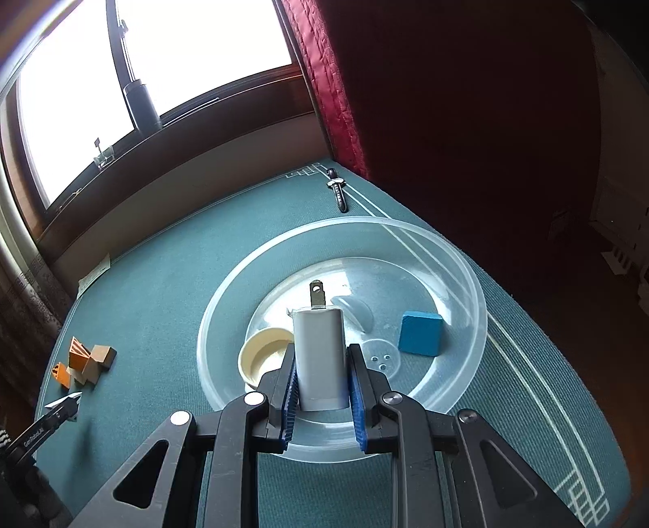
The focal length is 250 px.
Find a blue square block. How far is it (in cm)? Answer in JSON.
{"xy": [420, 333], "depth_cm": 17.1}
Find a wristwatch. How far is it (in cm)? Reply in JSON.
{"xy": [338, 191], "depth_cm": 36.9}
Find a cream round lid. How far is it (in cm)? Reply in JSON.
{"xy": [264, 355], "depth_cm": 18.0}
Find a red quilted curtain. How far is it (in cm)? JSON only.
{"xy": [325, 81], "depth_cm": 35.5}
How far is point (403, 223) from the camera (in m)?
0.236
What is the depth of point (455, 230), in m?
0.520
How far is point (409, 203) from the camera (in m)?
0.450
